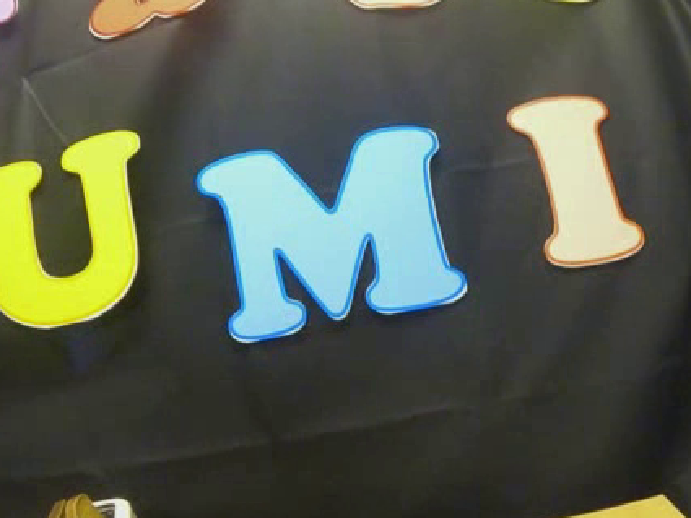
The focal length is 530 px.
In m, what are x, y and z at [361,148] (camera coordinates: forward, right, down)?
(0.752, 0.023, -0.184)

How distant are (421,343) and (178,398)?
36.9 cm

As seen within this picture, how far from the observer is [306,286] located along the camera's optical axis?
0.73 m

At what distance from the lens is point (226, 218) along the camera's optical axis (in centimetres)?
74.2

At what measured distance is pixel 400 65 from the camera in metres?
0.76

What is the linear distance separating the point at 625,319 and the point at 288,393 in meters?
0.53

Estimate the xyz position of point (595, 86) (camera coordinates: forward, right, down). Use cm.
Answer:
(76.9, 40.7, -34.5)

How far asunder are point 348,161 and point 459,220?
0.602ft

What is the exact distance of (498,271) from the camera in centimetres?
74.0

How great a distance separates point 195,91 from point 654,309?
2.645 ft

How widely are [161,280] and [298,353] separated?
234 mm

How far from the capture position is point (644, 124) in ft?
2.51

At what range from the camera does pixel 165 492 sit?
70.9 cm

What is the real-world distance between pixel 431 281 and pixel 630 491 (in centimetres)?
53.1

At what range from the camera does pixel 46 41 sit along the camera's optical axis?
2.513 ft

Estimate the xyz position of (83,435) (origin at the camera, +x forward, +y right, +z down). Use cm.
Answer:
(71.6, -41.9, 30.0)

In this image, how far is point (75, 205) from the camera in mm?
742

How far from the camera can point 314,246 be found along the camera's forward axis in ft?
2.42
